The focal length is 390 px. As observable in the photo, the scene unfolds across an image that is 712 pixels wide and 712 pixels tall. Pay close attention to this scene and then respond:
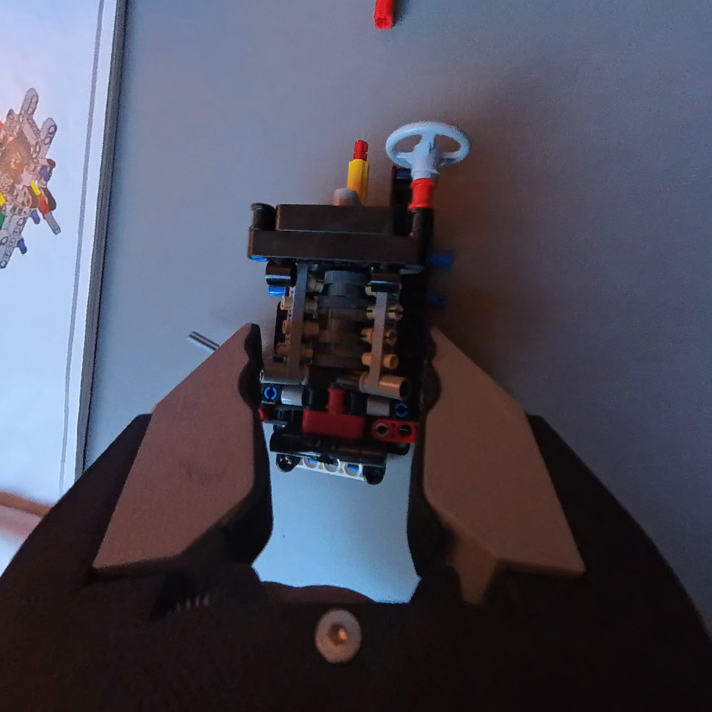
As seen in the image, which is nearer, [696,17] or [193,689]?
[193,689]

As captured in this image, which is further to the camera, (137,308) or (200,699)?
(137,308)

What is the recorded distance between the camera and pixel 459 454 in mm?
82

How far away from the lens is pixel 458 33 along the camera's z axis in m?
0.151

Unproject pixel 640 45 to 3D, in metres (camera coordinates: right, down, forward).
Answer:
(0.098, -0.107, 0.141)

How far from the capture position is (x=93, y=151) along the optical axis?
0.571 ft

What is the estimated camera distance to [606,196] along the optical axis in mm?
144

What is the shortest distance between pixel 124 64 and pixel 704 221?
243mm

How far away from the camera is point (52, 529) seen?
64 mm

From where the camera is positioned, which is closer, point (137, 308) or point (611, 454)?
point (611, 454)

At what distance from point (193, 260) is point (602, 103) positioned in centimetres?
17.0

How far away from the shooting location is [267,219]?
0.119 meters

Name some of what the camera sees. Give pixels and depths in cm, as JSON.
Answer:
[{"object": "black brick-built block", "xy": [338, 303], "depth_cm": 12.6}, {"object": "thin grey axle", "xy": [200, 340], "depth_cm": 17.2}, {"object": "grey table", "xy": [581, 153], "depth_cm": 14.5}, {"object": "white steering wheel", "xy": [427, 145], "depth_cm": 11.1}]

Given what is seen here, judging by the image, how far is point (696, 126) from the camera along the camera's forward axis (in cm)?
13.9

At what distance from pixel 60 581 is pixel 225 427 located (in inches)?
1.50

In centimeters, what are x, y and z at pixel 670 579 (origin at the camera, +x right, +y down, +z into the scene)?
(4.8, 3.4, 6.1)

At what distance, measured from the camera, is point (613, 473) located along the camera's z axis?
147 mm

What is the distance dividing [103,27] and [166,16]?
2.8 centimetres
